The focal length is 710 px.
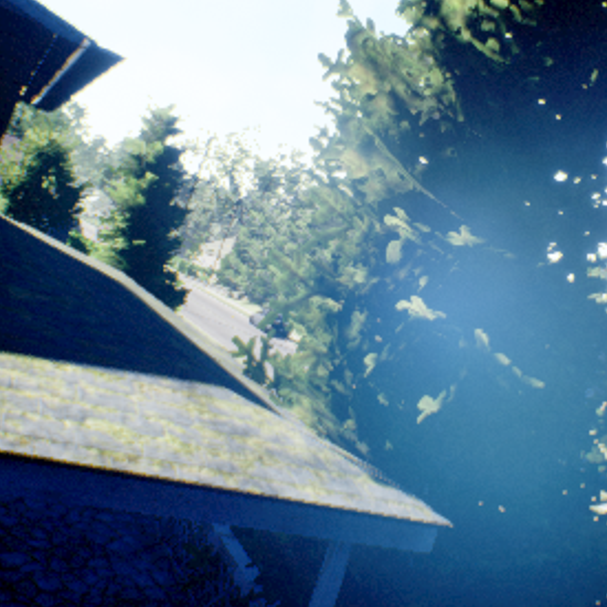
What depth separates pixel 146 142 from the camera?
31897 mm

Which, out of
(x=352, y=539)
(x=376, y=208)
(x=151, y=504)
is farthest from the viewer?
(x=376, y=208)

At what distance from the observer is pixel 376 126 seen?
9160 mm

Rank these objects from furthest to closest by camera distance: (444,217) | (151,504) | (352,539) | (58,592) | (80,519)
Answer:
1. (80,519)
2. (58,592)
3. (444,217)
4. (352,539)
5. (151,504)

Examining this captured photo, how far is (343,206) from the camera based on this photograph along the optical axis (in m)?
10.1

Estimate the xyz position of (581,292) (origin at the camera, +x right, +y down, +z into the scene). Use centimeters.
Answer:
(315, -14, 766)

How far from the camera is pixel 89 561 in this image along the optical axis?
37.0 feet

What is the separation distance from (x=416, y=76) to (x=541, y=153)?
240 cm

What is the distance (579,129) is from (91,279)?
959cm

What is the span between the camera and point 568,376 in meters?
8.53

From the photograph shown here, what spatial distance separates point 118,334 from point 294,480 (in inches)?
119

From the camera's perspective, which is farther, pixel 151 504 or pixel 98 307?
pixel 98 307

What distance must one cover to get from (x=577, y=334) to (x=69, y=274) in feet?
27.7

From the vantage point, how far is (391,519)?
7407 millimetres

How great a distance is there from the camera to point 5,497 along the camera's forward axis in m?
12.5

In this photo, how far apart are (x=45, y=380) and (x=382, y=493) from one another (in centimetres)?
353

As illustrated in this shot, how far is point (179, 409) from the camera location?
7.62m

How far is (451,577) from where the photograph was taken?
31.1 feet

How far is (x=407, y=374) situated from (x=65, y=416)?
4.70 meters

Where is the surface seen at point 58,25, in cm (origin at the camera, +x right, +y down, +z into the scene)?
(-322, -376, 952)

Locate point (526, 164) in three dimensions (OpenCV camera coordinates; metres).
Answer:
(2.57, -1.61, 7.70)

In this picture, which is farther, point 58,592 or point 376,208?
point 58,592

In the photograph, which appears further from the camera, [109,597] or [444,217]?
[109,597]
